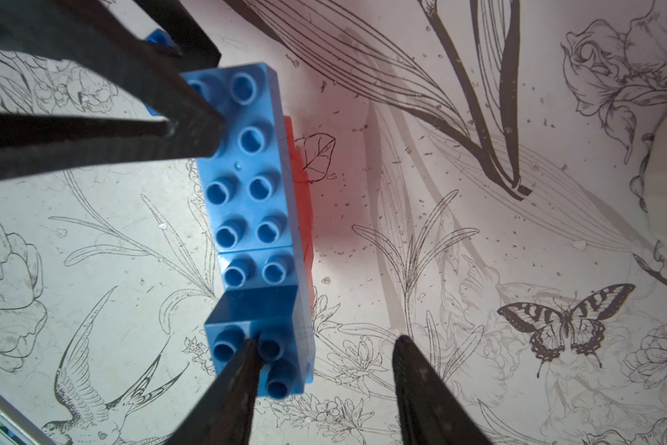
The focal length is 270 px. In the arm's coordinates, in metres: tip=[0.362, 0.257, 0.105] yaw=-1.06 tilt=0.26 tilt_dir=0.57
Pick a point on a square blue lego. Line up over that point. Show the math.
Square blue lego: at (262, 313)
Spot straight below the gripper: (331, 246)
Offset right in the image: about -0.024 m
Offset up in the image: about 0.012 m (as if seen from straight overhead; perspective puts the point's pixel below the landing spot)
Image right, in the arm's axes = (cos(yaw), sin(yaw)) = (cos(-1.06), sin(-1.06)) = (0.489, -0.872)
Image up, in the arm's axes = (-sin(yaw), cos(yaw)) = (0.872, 0.489)
Move = offset right * image right + offset up * image up = -0.024 * (0.489, -0.872) + 0.012 * (0.872, 0.489) = (-0.001, 0.027) m
New position = tip + move = (0.362, 0.257) + (-0.001, 0.027) = (0.361, 0.284) m
Length of the move = sqrt((-0.001)^2 + 0.027^2) = 0.027 m
Lined up before moving (within 0.02 m)? 0.027 >= 0.02, so no
